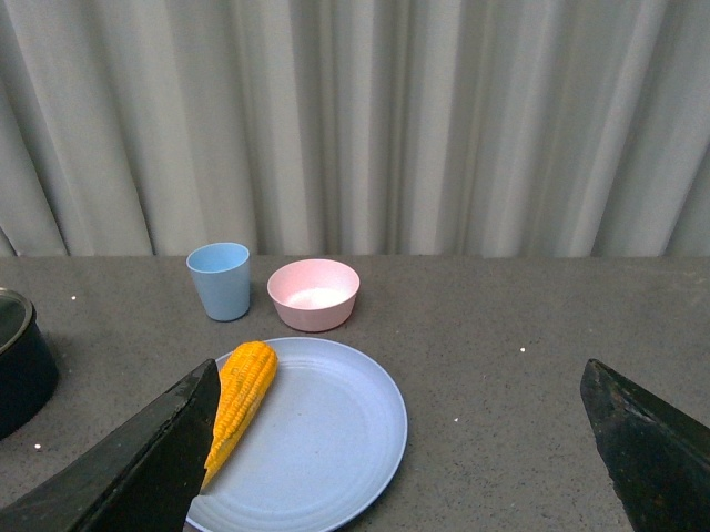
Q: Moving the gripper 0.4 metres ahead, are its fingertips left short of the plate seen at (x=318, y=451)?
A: nope
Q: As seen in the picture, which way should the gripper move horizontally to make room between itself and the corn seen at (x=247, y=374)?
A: right
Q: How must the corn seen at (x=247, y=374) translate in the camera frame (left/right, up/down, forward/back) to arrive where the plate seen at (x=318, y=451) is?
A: right: 0.071 metres, down: 0.064 metres, back: 0.028 metres
